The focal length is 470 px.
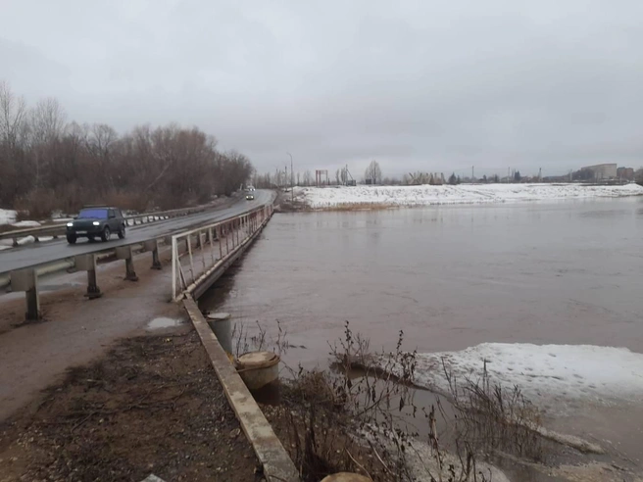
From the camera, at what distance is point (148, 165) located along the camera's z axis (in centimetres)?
6209

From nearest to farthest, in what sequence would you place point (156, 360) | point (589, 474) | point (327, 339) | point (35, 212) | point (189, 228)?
point (589, 474), point (156, 360), point (327, 339), point (189, 228), point (35, 212)

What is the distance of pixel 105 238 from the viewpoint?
2272 centimetres

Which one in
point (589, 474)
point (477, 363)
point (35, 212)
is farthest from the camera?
point (35, 212)

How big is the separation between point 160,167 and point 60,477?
209 feet

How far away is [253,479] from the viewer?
130 inches

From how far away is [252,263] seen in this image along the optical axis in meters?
20.2

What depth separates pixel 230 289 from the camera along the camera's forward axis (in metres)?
14.6

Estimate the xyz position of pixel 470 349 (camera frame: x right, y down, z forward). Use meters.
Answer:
(2.71, 1.96, 8.48)

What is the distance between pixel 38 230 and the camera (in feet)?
83.1

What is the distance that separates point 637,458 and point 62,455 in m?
5.60

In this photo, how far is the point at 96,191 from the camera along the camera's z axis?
48.6 m

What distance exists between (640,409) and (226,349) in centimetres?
584

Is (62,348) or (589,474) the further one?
(62,348)

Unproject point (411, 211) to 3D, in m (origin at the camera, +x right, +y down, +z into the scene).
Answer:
(11.91, -3.97, 62.16)

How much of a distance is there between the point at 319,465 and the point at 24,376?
12.5ft

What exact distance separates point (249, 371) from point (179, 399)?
1145 millimetres

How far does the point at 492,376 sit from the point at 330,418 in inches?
128

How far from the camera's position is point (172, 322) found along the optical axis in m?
7.70

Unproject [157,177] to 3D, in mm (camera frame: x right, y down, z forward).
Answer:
(-21183, -8157, 60375)

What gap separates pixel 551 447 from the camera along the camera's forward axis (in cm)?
521

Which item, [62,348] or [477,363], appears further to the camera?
[477,363]

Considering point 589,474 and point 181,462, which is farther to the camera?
point 589,474
